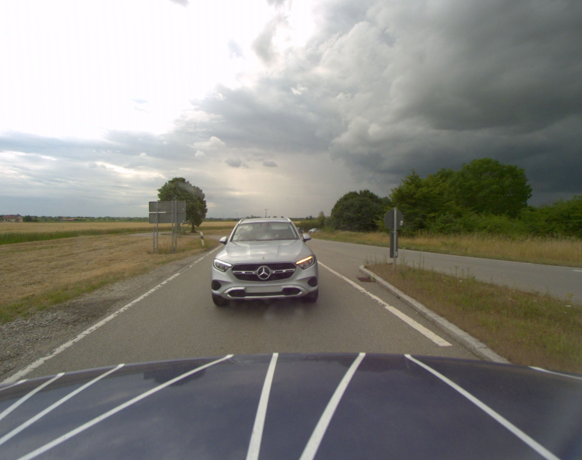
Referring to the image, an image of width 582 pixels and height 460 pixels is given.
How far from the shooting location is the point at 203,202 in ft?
143

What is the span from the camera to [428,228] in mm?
24038

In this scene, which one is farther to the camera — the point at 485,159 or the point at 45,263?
the point at 485,159

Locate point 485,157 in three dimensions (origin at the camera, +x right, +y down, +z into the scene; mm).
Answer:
(19791, -7442, 27491)

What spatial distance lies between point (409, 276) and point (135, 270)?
29.8 ft

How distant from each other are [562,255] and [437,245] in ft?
16.9

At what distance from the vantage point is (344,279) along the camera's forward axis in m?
7.25

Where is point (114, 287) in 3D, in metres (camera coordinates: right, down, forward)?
(-4.69, 1.51, 6.53)

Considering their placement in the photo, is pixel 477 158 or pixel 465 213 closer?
pixel 465 213

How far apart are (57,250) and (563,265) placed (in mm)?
25389

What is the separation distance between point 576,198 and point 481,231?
22.0 ft

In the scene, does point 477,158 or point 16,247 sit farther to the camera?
point 477,158

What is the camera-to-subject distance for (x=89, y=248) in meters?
16.5

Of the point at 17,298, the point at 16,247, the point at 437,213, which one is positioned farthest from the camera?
the point at 437,213

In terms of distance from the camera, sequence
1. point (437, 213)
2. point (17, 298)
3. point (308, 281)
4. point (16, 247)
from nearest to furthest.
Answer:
point (308, 281)
point (17, 298)
point (16, 247)
point (437, 213)

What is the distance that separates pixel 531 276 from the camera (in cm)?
801

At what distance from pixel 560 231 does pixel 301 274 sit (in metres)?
22.9

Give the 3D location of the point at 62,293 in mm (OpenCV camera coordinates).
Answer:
(-5784, 1608, 6155)

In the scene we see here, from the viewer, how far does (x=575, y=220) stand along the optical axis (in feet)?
59.8

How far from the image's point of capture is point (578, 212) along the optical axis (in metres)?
18.2

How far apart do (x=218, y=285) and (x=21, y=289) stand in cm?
680

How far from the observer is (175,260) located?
11.2m

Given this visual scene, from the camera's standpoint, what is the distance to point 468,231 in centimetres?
2170
